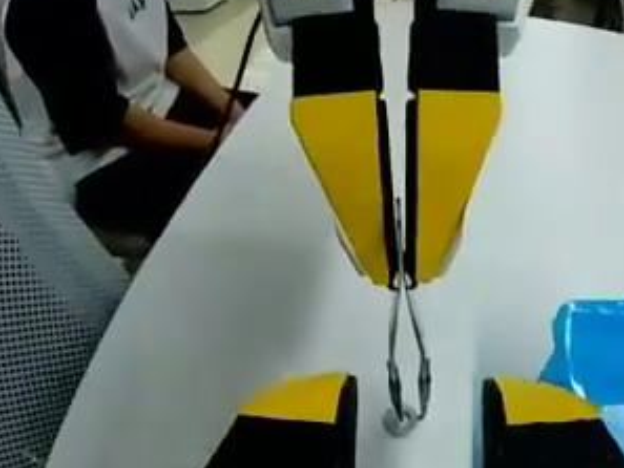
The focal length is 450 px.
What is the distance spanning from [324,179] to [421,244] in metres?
0.027

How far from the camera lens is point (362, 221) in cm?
10.3

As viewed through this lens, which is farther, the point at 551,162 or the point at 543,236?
the point at 551,162

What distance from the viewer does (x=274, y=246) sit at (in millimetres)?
259

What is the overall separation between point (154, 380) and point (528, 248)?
21.8 centimetres

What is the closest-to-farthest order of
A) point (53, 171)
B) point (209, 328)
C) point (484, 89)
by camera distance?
1. point (484, 89)
2. point (209, 328)
3. point (53, 171)

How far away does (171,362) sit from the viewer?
0.685 ft

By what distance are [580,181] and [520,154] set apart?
0.052 meters

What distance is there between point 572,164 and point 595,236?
0.252 feet

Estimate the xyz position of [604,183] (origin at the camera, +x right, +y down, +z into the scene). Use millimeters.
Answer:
(210, -33, 270)

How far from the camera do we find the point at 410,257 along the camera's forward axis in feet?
0.344

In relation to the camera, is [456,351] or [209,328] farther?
[209,328]

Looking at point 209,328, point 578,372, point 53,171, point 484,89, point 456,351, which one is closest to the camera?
point 484,89

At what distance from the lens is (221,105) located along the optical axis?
0.860 meters

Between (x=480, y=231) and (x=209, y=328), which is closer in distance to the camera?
(x=209, y=328)

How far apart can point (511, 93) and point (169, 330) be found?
1.153ft

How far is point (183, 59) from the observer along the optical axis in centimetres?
82.5

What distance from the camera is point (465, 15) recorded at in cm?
9.7

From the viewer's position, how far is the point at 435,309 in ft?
0.712

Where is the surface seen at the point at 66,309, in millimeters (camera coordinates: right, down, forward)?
(-144, 46, 226)

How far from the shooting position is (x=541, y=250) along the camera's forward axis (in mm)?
235

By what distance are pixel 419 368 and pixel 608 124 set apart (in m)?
0.297

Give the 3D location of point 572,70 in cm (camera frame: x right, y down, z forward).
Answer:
(28.5, -18.2, 40.7)
